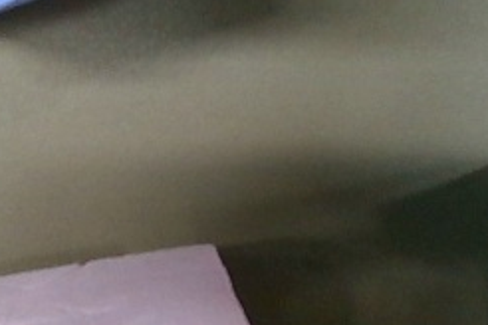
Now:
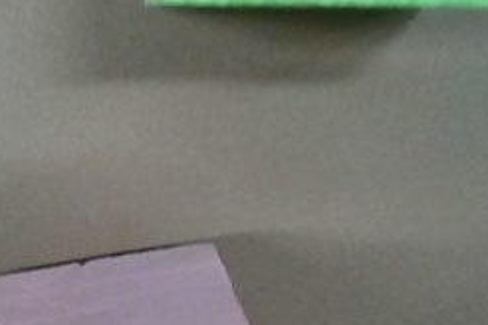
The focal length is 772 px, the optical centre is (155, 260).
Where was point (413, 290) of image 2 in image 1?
out of view
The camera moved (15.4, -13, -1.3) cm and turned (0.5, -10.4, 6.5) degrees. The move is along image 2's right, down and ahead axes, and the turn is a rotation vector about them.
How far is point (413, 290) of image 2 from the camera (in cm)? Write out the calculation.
Match in image 1: out of view, so can't triangulate
Depth by eye ≈ 17.9 cm
